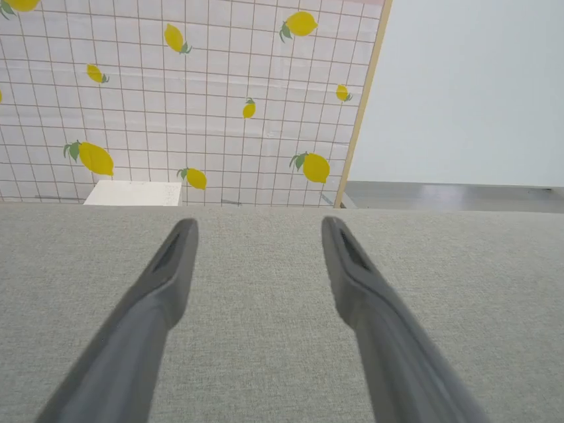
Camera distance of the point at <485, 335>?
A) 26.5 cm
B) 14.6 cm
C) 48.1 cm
A
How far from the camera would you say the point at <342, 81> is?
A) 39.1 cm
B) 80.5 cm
B
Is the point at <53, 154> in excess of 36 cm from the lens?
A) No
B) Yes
B
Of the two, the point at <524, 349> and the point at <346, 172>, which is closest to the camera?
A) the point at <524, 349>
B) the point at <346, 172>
A
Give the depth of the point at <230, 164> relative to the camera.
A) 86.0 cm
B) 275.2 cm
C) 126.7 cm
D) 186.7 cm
A
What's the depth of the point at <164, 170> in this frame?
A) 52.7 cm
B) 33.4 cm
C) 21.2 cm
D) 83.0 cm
D
